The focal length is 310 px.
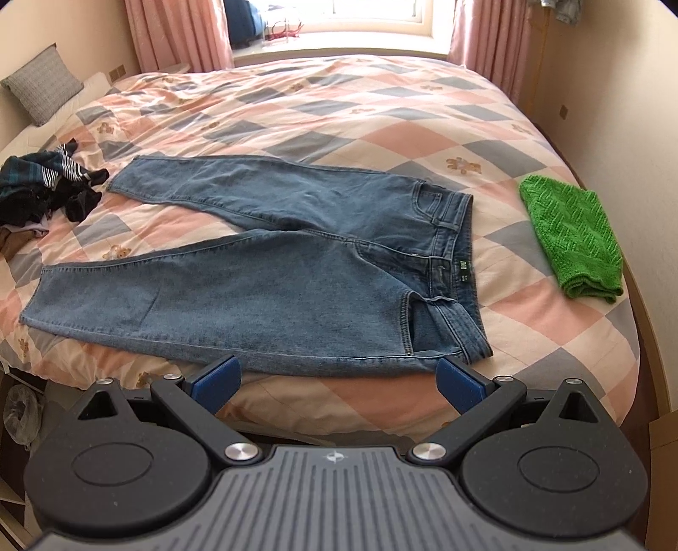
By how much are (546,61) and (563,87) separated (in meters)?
0.230

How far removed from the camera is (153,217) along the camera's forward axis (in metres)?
0.599

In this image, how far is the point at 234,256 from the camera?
501mm

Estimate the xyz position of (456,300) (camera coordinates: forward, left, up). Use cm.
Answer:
(45.1, -18.2, -2.3)

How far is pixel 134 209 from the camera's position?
0.636m

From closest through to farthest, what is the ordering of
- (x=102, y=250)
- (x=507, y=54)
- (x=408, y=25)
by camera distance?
(x=102, y=250), (x=507, y=54), (x=408, y=25)

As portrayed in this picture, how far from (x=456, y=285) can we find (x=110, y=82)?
2371mm

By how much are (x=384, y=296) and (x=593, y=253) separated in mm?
416

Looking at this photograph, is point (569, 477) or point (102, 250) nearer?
point (569, 477)

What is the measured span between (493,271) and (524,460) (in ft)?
1.566

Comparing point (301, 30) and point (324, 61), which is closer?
point (324, 61)

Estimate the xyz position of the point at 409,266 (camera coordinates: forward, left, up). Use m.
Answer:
(0.477, -0.114, 0.029)

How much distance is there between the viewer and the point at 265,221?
535 millimetres

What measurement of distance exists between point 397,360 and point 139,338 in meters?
0.376

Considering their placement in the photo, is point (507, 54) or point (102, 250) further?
point (507, 54)

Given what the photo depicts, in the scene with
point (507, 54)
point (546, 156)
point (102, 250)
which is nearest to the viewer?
point (102, 250)

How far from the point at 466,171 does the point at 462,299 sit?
0.330m

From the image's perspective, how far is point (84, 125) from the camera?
30.95 inches

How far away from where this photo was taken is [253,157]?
690mm

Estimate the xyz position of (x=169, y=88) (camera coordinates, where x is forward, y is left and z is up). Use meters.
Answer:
(1.098, 0.760, 0.904)

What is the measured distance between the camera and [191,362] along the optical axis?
39.9 cm

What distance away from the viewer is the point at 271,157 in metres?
0.682

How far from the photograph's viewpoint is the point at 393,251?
48.6cm
